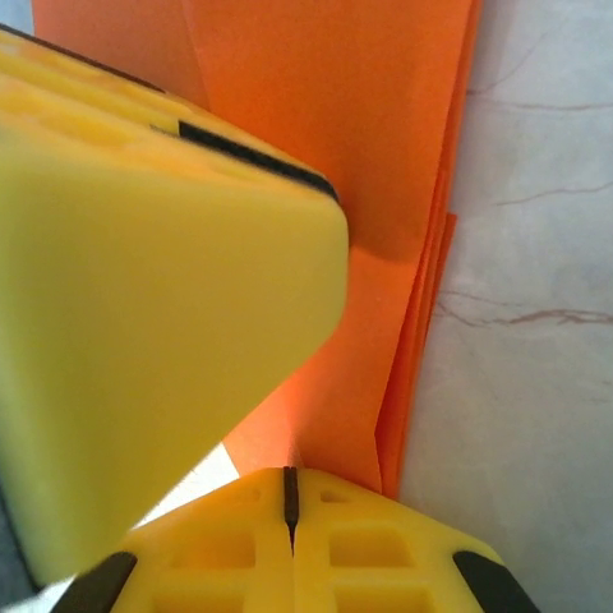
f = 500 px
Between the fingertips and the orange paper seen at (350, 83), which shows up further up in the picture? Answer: the orange paper seen at (350, 83)
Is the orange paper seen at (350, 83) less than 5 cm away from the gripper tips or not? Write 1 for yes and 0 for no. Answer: 0
